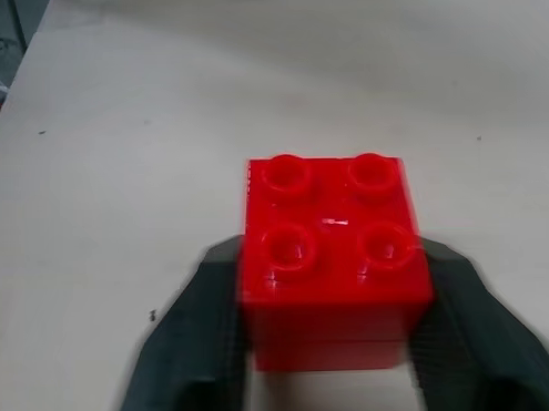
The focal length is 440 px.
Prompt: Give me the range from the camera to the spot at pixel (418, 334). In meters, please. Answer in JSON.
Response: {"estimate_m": 0.077}

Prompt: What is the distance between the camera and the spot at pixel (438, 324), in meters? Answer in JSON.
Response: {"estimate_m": 0.069}

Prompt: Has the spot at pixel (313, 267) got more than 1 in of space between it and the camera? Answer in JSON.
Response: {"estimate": true}

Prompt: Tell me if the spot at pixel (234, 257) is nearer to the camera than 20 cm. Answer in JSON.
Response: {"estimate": true}

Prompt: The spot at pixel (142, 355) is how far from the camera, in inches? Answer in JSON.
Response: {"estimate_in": 2.5}

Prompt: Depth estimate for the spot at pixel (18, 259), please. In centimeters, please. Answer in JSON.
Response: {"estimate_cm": 12.4}

